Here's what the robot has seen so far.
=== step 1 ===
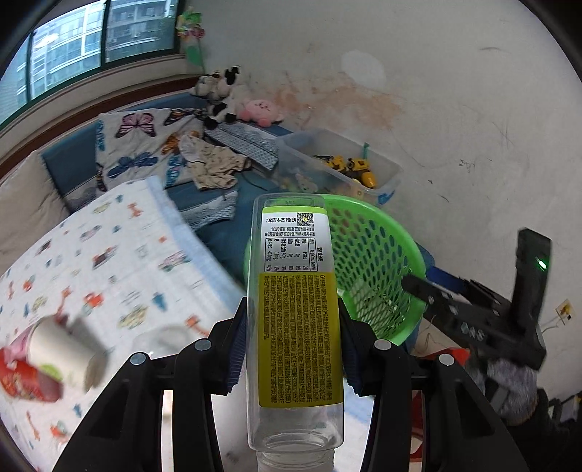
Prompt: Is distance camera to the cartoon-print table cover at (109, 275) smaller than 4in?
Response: No

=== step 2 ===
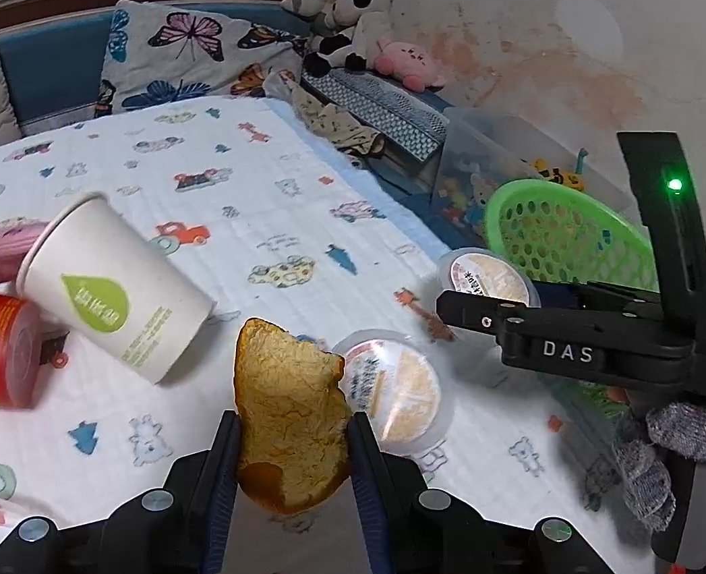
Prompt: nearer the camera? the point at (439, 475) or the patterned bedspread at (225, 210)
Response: point at (439, 475)

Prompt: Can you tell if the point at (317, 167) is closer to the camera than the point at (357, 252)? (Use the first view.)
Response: No

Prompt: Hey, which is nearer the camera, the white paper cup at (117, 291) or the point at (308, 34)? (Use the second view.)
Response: white paper cup at (117, 291)

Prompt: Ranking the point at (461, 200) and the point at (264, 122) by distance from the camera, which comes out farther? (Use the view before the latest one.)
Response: point at (264, 122)

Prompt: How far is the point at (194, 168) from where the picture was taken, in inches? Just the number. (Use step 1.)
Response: 35.5

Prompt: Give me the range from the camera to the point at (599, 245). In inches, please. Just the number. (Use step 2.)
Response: 17.7

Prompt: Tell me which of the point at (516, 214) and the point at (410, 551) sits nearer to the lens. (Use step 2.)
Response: point at (410, 551)

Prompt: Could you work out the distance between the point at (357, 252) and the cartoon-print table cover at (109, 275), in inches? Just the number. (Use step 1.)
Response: 17.8

